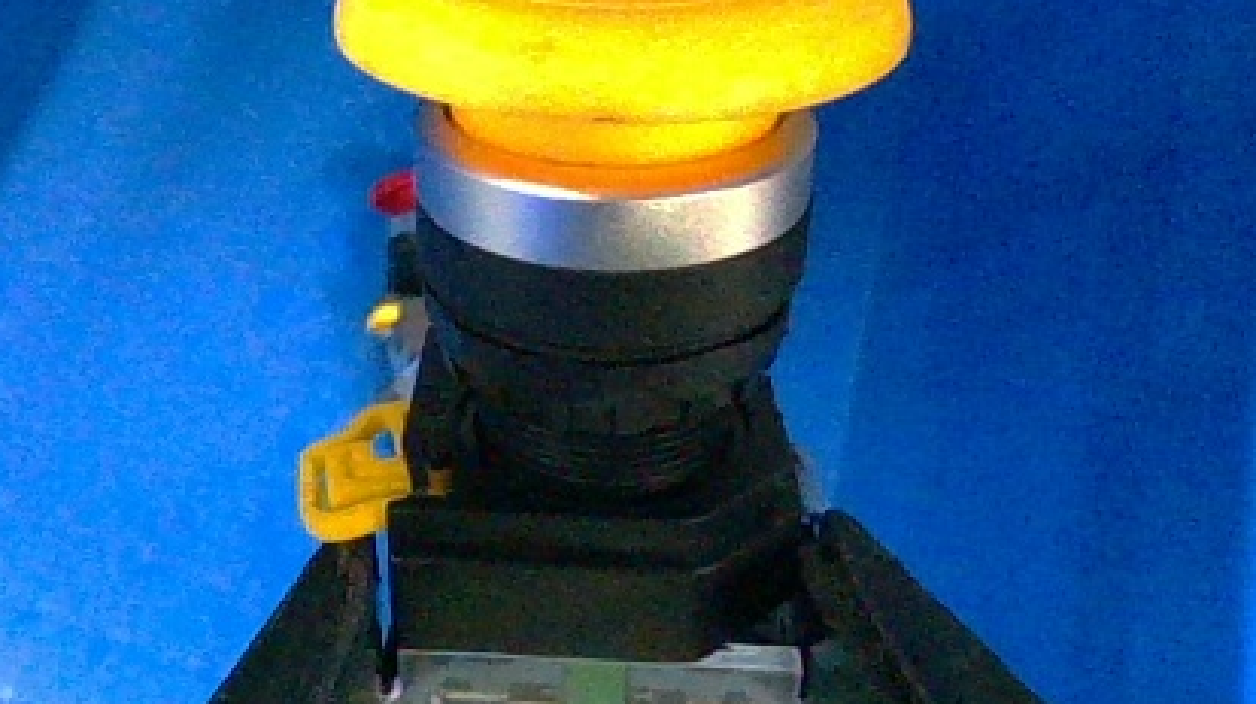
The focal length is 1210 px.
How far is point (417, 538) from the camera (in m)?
0.089
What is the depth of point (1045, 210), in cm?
35.5
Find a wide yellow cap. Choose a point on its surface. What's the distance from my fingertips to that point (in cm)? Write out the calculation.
Where the fingertips would meet: pixel (587, 562), depth ≈ 10.0 cm
Wide yellow cap: pixel (590, 31), depth ≈ 7.3 cm
Ahead = object depth - fingertip depth = 7.3 - 10.0 = -2.7 cm
Right of the fingertips ≈ -0.2 cm
Down from the fingertips ≈ -3.8 cm
Distance = √(ahead² + right² + down²) = √((-2.7)² + (-0.2)² + (-3.8)²) = 4.7 cm
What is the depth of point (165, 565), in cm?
32.2
